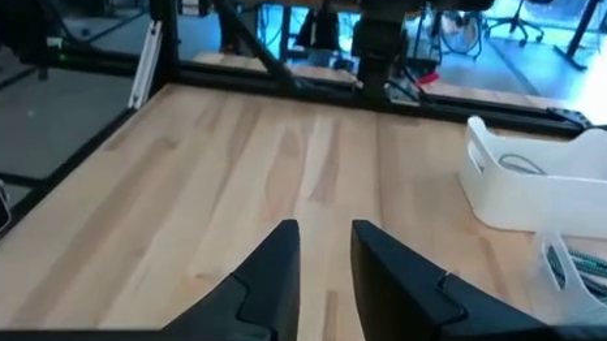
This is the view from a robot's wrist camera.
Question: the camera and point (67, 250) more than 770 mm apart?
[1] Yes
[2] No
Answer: [2] No

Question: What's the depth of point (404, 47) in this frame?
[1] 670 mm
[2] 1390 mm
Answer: [1] 670 mm

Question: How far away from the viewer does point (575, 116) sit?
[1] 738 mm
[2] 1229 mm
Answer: [1] 738 mm

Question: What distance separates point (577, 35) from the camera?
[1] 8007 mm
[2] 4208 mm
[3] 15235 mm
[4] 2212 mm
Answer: [2] 4208 mm

